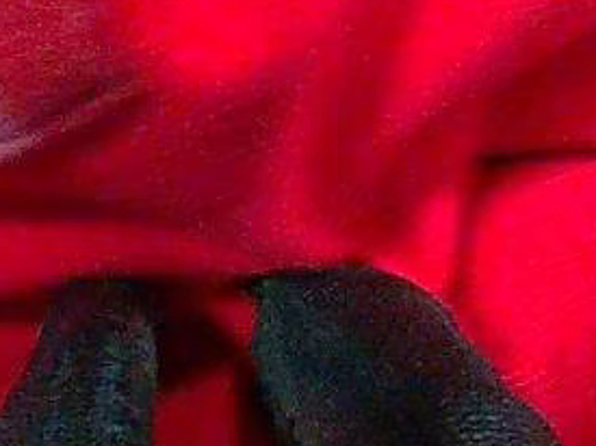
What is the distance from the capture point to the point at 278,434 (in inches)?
3.45

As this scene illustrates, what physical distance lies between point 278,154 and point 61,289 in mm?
26

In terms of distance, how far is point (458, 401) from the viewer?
2.67 inches

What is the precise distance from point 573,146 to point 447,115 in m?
0.019

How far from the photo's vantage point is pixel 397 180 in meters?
0.085

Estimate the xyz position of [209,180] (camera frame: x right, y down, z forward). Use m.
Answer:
(-0.008, -0.004, 0.079)

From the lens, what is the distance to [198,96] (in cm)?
7.1

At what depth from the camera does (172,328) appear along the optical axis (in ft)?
0.296

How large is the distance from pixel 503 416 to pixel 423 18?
1.30 inches

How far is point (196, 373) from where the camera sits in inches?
3.59

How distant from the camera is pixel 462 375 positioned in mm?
70

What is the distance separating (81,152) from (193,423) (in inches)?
1.27

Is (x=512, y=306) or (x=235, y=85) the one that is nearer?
(x=235, y=85)

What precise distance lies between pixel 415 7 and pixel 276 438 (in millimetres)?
44

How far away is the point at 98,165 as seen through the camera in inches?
3.06

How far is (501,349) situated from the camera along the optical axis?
9.0cm

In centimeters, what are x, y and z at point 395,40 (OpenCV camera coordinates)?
(0.8, -1.6, 7.6)

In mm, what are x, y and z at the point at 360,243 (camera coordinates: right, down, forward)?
(6, 2, 86)
